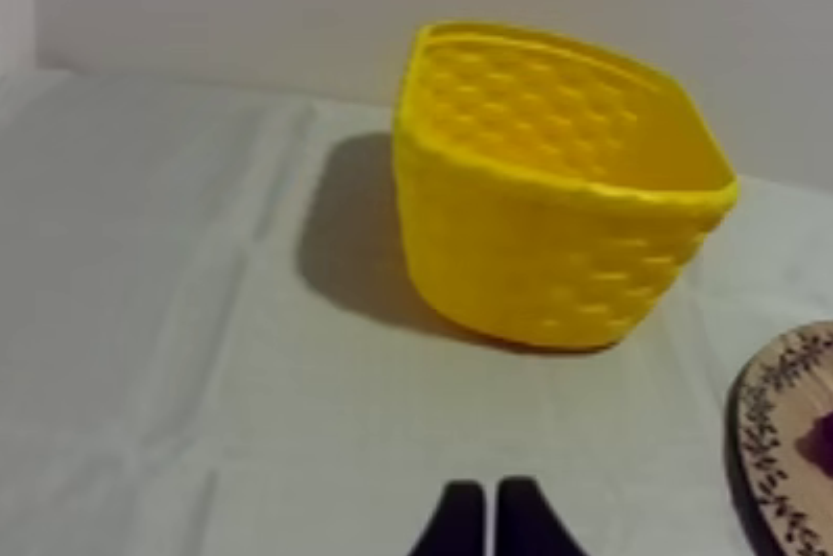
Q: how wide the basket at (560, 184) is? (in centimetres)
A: Somewhere near 16.5 centimetres.
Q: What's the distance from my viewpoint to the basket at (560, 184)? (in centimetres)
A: Roughly 37.4 centimetres from the viewpoint.
